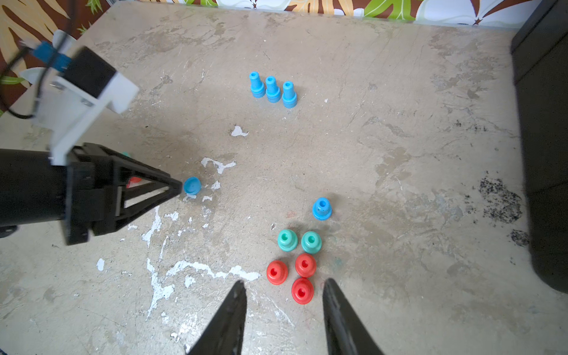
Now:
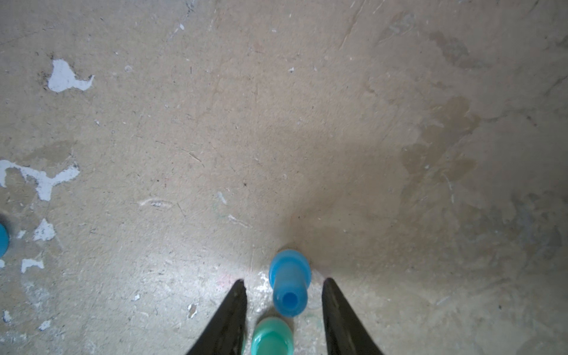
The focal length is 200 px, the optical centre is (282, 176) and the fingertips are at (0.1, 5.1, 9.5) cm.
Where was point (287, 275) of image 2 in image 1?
[320, 213]
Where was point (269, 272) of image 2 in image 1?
[311, 211]
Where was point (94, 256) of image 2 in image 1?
[234, 197]
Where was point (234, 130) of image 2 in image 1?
[301, 153]
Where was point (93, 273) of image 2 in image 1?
[232, 205]
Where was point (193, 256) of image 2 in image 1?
[277, 201]
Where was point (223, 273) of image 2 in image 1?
[290, 210]
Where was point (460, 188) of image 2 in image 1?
[405, 184]
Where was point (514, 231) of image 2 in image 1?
[435, 205]
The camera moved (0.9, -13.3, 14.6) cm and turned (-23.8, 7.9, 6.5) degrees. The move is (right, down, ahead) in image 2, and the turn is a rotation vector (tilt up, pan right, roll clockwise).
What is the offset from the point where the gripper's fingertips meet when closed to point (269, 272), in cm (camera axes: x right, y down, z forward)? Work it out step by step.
Same point in image 1: (311, 211)
Lens distortion: small
Without the rotation = (311, 211) rotated by (23.8, -7.9, -6.5) degrees = (282, 125)
Shift in y = 125 - 272 = -147 px
Pixels from centre = 125 - 176 = -51 px
Depth = (focal length * move down - pixels from centre * move ahead) / shift = (200 * (-13.3) - (-51) * 14.6) / (-147) = (-2660 - (-744.6)) / (-147) = -1915.4 / (-147) = 13.0 cm
Right of the camera: about -0.9 cm
Down from the camera: about 5.9 cm
From the fingertips = (right, down, depth) - fingertips = (-0.9, 5.9, 13.0) - (0.1, 5.1, 9.5) = (-1.0, 0.8, 3.5) cm
If I closed now, would that point be between the fingertips? no
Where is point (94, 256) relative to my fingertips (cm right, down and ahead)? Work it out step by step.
Same point in image 1: (234, 197)
Lens distortion: small
Without the rotation = (234, 197) rotated by (23.8, -7.9, -6.5) degrees = (199, 118)
Shift in y = 118 - 256 = -138 px
Pixels from centre = 118 - 176 = -58 px
Depth = (focal length * move down - pixels from centre * move ahead) / shift = (200 * (-13.3) - (-58) * 14.6) / (-138) = (-2660 - (-846.8)) / (-138) = -1813.2 / (-138) = 13.1 cm
Right of the camera: about -12.4 cm
Down from the camera: about 4.9 cm
From the fingertips = (right, down, depth) - fingertips = (-12.4, 4.9, 13.1) - (0.1, 5.1, 9.5) = (-12.5, -0.2, 3.6) cm
If I closed now, would that point be between the fingertips? no
